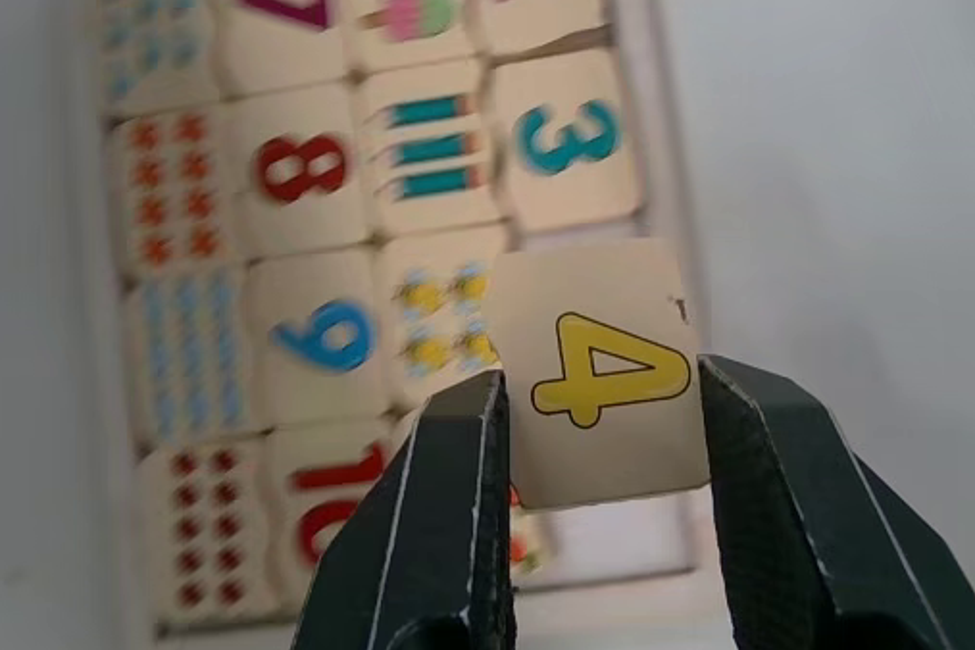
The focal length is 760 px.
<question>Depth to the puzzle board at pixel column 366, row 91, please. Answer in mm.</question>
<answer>163 mm</answer>
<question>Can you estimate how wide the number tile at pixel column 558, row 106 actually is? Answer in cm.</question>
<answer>2.6 cm</answer>
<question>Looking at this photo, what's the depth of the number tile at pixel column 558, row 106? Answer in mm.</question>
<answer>160 mm</answer>
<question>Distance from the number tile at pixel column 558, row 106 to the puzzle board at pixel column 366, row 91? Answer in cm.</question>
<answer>4.2 cm</answer>
